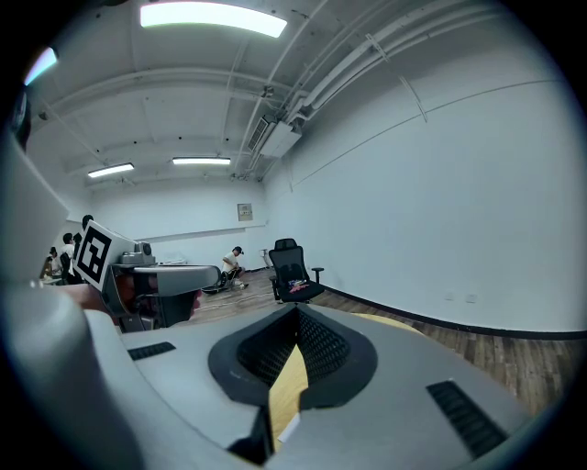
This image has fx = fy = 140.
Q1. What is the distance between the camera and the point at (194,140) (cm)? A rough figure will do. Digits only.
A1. 228

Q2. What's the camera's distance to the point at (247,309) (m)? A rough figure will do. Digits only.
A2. 1.97

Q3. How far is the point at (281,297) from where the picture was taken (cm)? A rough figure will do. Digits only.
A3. 144

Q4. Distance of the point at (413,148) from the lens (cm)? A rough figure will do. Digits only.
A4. 100

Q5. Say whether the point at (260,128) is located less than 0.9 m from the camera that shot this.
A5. no

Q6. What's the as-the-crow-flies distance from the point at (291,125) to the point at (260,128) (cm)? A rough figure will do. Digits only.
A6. 51

